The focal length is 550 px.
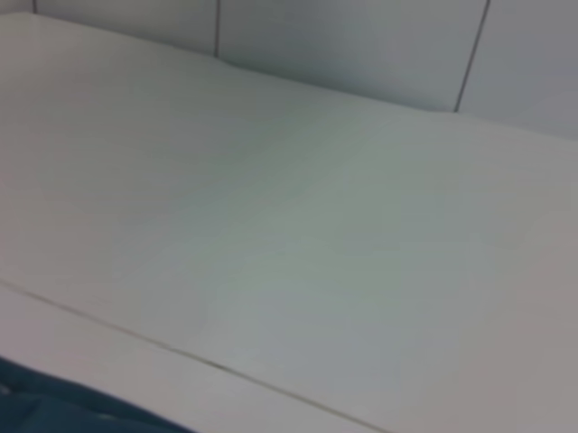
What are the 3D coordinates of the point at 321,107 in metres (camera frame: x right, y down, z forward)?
(0.037, -0.154, 0.756)

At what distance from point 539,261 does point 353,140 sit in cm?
27.0

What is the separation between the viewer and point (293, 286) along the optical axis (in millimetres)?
414

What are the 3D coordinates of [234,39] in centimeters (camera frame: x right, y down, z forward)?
(-9.4, -28.2, 86.2)

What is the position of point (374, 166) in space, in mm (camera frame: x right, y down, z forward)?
(90, -59, 615)

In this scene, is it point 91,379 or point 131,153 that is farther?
point 131,153

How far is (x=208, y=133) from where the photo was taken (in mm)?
637

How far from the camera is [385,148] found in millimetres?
662

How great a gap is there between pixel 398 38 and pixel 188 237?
48.0 centimetres

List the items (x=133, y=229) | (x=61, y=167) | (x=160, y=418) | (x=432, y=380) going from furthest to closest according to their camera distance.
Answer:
(x=61, y=167)
(x=133, y=229)
(x=432, y=380)
(x=160, y=418)

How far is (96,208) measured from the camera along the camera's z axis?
0.471 metres

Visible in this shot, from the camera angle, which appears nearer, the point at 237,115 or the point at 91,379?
the point at 91,379

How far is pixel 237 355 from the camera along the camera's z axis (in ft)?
1.137

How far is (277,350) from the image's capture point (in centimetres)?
35.5

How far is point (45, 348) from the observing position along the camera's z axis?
1.093 ft

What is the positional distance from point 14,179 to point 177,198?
145 mm

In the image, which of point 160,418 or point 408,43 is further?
point 408,43

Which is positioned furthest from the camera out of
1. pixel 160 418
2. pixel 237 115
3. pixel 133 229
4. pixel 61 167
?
pixel 237 115

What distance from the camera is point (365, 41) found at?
790 millimetres

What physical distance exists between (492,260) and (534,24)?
0.393 m

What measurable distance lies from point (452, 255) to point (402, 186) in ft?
0.413

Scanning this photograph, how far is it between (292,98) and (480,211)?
0.333 m

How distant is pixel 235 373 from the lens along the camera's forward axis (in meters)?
0.335
